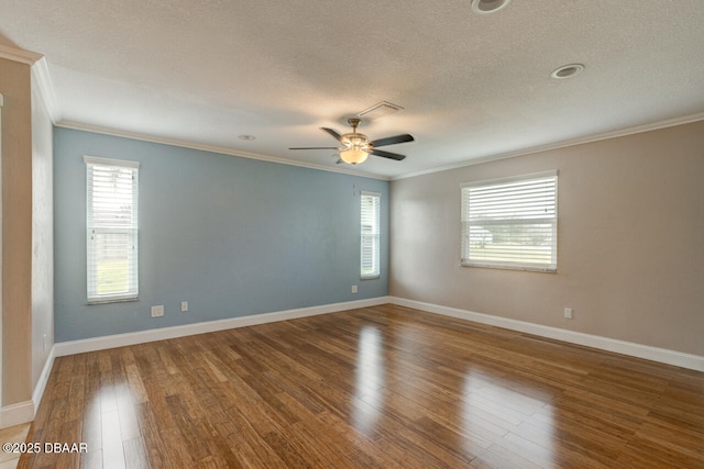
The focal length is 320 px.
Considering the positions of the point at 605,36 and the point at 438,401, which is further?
the point at 438,401

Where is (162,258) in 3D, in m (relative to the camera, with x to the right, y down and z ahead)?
(-2.49, 0.32, 4.20)

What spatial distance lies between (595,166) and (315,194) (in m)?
4.06

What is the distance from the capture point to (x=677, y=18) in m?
1.85

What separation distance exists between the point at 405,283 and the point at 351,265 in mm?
1178

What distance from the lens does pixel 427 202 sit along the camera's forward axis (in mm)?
5969

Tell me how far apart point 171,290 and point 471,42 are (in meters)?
4.35

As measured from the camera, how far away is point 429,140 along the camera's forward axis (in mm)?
4180

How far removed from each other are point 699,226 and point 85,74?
19.4 ft

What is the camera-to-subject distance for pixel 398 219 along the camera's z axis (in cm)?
658

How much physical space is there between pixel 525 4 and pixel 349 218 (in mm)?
4591

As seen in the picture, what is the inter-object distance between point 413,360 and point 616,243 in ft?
9.29

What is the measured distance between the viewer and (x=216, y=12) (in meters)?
1.86

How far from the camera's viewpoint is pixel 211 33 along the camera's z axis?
2.05 m

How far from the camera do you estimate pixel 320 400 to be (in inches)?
104

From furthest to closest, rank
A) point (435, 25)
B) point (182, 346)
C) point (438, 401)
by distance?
point (182, 346)
point (438, 401)
point (435, 25)

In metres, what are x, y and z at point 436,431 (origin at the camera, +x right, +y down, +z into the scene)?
(0.59, 1.37, 2.23)

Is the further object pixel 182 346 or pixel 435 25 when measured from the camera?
pixel 182 346

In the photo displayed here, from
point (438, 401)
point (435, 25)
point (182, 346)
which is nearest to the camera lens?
point (435, 25)

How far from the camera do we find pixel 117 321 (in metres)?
3.89

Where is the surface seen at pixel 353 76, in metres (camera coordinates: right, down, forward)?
(0.01, -1.26, 2.54)

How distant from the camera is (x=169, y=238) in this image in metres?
4.25
